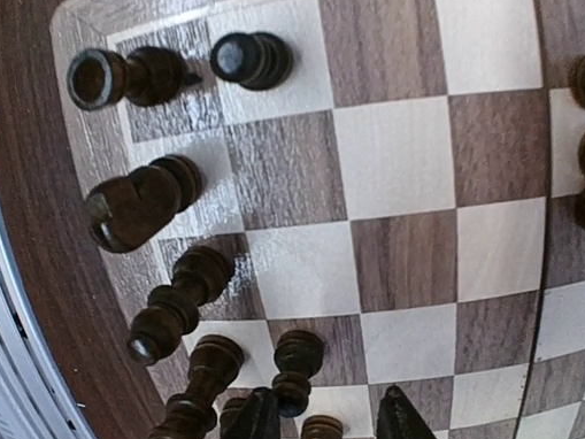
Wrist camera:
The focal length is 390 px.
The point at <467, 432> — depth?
5.1 inches

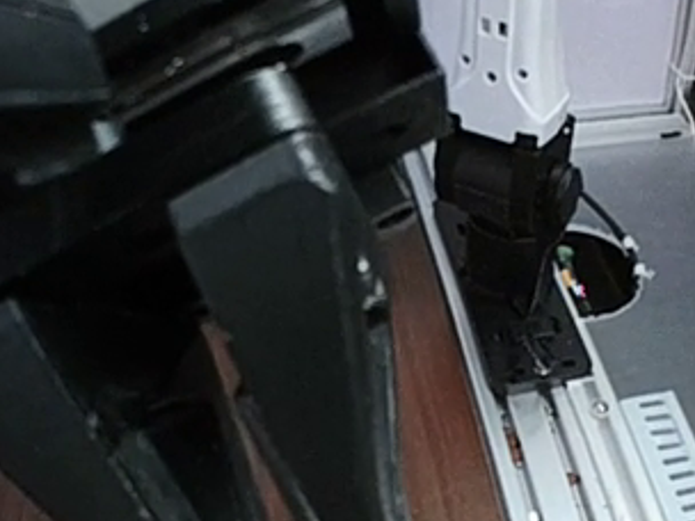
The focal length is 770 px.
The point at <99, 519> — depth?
3.6 inches

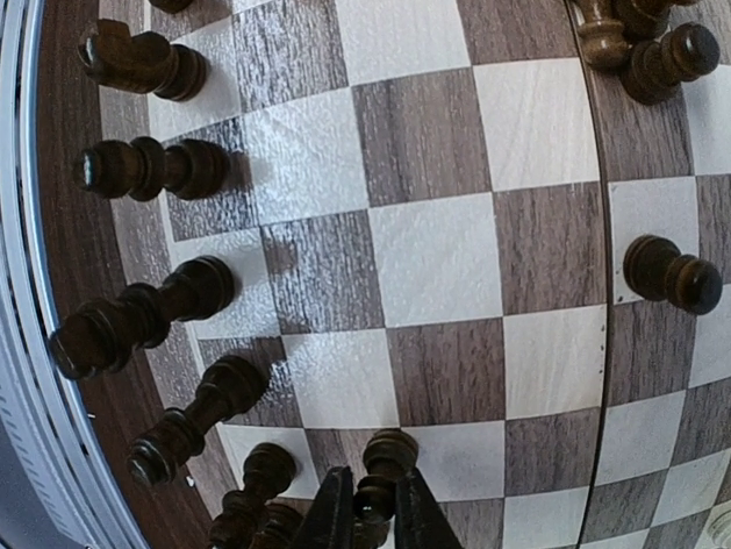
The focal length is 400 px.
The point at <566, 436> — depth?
3.8 inches

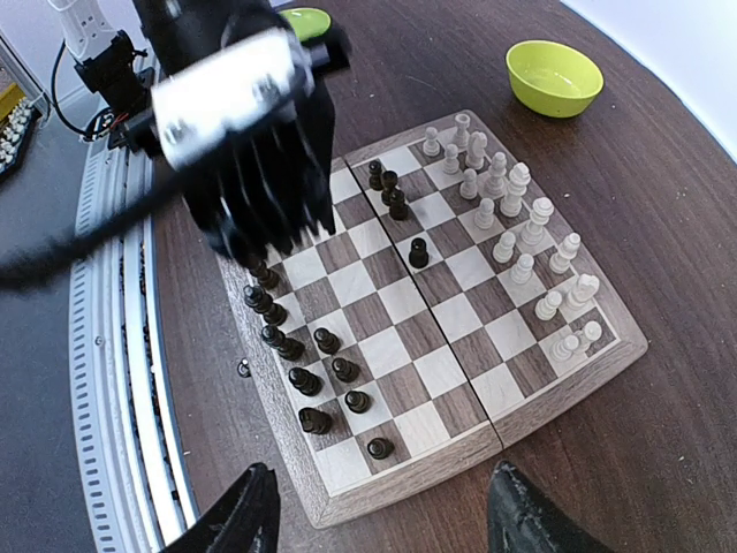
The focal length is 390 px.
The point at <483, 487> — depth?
9.8 inches

